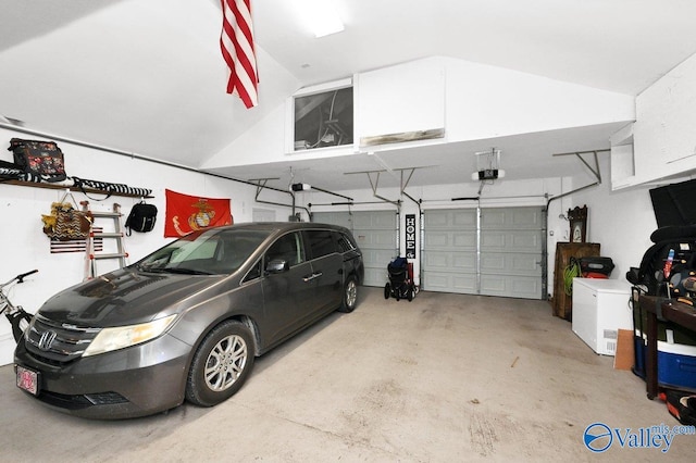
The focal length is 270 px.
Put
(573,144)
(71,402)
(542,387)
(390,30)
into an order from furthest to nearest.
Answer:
(573,144), (390,30), (542,387), (71,402)

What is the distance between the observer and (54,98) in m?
2.81

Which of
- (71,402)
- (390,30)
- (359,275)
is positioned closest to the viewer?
(71,402)

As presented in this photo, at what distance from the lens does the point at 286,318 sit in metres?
2.87

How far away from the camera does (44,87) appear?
106 inches

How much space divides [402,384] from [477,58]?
3622 millimetres

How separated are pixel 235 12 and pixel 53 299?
112 inches

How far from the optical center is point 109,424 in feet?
6.20

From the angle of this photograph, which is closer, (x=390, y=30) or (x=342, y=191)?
(x=390, y=30)

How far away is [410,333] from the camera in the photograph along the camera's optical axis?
369 centimetres

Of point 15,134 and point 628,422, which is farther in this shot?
point 15,134

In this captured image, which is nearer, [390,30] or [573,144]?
[390,30]

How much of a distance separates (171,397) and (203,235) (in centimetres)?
181

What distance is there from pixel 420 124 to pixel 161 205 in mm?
4210

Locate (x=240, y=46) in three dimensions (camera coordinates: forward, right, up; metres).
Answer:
(2.37, -0.96, 1.66)

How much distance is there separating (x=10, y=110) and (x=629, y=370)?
6.93 meters

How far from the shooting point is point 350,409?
2080 mm

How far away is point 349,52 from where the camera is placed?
3.29 metres

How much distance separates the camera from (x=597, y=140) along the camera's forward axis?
332cm

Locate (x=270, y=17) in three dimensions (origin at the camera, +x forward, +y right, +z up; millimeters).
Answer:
(2764, -810, 2226)

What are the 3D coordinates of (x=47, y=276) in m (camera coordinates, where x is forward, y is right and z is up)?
(3.12, -3.54, -0.53)

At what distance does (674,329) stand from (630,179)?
5.25 ft

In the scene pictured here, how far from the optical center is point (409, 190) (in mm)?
6590
